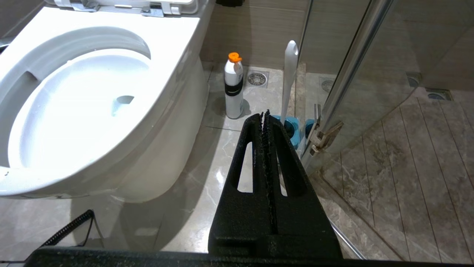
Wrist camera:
[request] is the white bottle over 20 cm wide
[reply] No
[request] please estimate depth for the brush
Give it in centimeters. Leave out the unit.
[reply] 51.0
[request] What's the depth to the white bottle in centimeters? Leave out the unit.
[reply] 79.2
